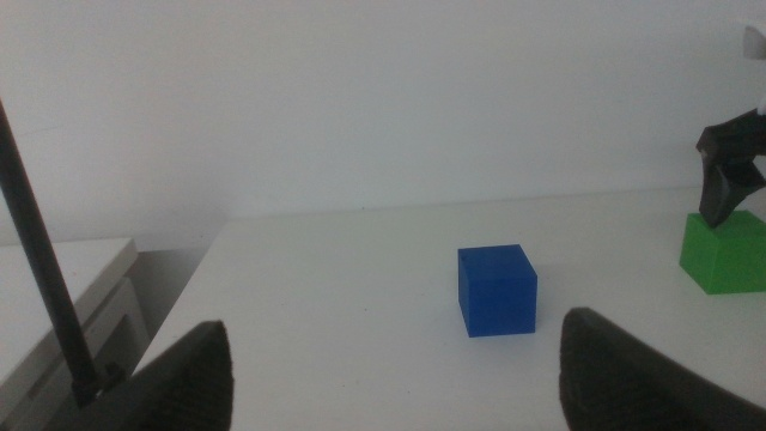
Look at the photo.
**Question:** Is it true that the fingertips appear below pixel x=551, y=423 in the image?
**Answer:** no

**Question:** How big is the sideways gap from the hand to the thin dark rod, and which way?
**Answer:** left by 259 millimeters

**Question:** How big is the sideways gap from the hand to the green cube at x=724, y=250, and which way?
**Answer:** right by 267 millimeters

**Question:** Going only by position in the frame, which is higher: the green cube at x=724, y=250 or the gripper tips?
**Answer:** the green cube at x=724, y=250

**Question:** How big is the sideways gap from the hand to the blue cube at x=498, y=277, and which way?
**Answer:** right by 82 millimeters

